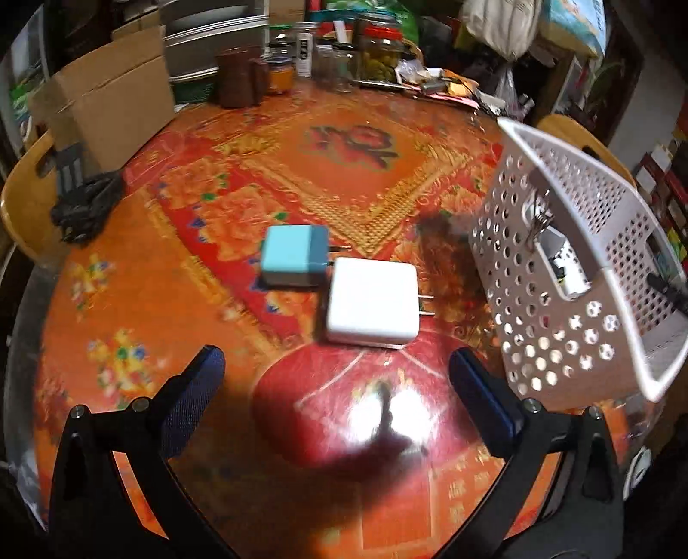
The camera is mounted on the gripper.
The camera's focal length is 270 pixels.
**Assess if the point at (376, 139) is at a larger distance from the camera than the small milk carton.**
no small milk carton in this image

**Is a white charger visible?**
yep

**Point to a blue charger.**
(295, 255)

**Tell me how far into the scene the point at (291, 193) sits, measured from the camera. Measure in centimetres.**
28

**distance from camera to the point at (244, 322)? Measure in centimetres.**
20

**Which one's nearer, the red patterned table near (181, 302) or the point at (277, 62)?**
red patterned table near (181, 302)

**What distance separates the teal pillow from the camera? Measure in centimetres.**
not in the image

